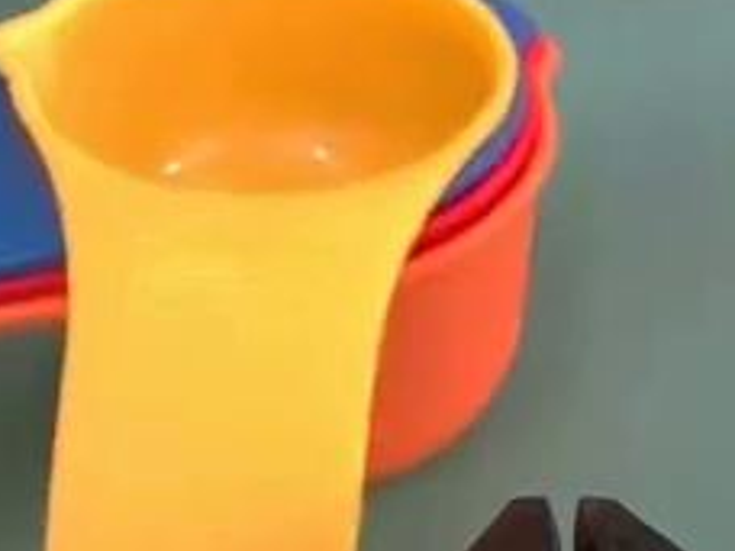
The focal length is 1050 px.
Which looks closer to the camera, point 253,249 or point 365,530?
point 253,249

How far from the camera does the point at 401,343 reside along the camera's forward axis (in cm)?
14.7

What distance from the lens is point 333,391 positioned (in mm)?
116

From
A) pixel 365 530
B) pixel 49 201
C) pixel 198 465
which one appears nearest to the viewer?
pixel 198 465

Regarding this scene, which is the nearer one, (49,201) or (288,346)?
(288,346)

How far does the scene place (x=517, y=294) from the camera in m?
0.166

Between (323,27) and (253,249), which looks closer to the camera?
(253,249)

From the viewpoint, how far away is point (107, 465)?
11.0cm

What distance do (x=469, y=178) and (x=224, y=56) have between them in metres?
0.062

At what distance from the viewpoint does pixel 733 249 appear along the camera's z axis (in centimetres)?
21.8

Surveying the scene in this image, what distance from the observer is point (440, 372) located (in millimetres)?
157

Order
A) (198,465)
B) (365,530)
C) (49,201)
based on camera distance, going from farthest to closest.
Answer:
1. (365,530)
2. (49,201)
3. (198,465)

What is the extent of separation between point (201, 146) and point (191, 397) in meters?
0.080

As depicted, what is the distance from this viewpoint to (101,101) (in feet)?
0.561

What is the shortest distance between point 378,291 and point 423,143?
59mm

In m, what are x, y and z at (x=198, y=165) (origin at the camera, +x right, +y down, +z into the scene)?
(-0.028, -0.018, 0.185)

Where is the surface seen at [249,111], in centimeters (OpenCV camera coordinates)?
(-2.0, -2.8, 18.8)

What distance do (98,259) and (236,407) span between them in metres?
0.026

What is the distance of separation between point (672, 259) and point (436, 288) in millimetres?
90

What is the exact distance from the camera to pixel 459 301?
0.149 meters

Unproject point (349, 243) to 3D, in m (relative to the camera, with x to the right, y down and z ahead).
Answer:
(-0.002, -0.004, 0.127)

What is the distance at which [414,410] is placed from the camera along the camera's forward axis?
0.160 meters
